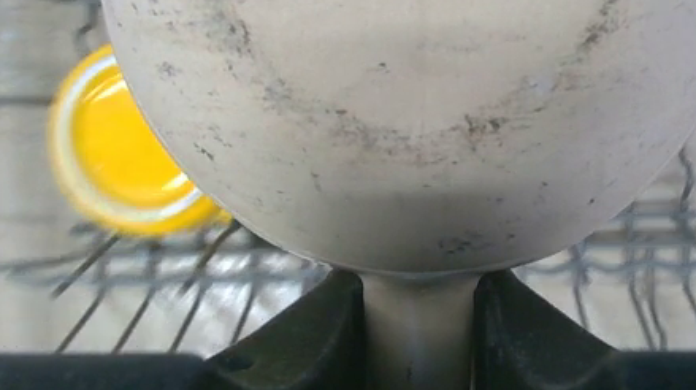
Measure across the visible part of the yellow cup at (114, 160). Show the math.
Physical span ≈ 7.5 cm
Edge pixels: (62, 84), (166, 234)
Span in the image = sqrt((166 - 62)^2 + (234 - 84)^2) = 183 px
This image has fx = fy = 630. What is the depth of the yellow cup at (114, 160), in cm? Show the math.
Distance = focal length * physical span / span in the image = 630 * 7.5 / 183 = 25.8 cm
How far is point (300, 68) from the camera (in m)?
0.080
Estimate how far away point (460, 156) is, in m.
0.082
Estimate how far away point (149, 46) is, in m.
0.084
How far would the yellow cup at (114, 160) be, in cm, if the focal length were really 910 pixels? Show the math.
Distance = focal length * physical span / span in the image = 910 * 7.5 / 183 = 37.3 cm
